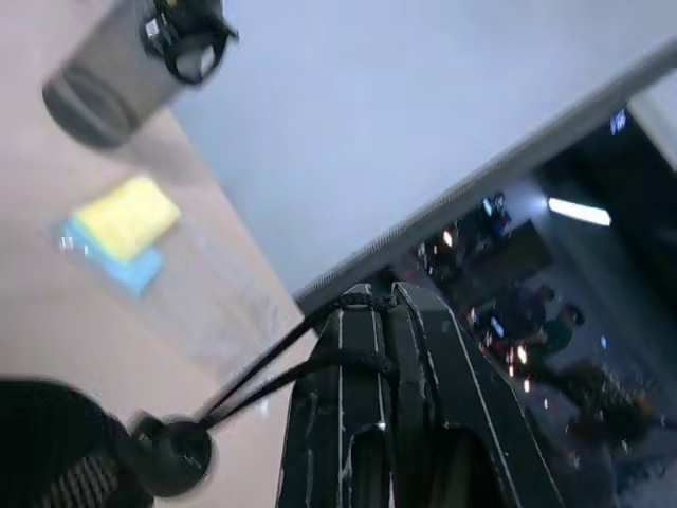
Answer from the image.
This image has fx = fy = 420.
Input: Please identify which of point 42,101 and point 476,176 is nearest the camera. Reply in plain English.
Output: The nearer one is point 42,101.
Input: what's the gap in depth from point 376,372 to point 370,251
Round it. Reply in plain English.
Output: by 68 centimeters
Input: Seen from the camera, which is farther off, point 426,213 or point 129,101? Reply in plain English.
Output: Point 426,213 is the farther one.
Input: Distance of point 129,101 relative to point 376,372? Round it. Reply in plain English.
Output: Best guess: 39 centimeters.
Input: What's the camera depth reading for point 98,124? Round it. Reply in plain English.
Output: 37 centimeters from the camera.
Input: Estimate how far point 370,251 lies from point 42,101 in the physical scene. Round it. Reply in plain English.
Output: Around 51 centimeters.
